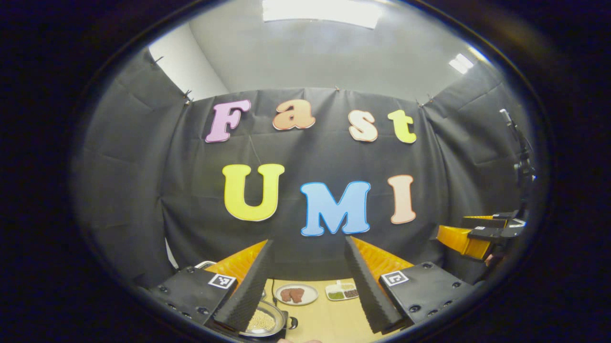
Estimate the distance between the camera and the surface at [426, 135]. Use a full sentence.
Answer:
The z-distance from the camera to the surface at [426, 135] is 821mm.
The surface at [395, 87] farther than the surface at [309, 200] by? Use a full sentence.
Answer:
The front-to-back separation from the surface at [309, 200] back to the surface at [395, 87] is 992mm.
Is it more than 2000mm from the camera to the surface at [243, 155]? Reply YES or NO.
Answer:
NO
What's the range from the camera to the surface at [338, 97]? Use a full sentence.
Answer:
By my estimate, the surface at [338, 97] is 902mm from the camera.
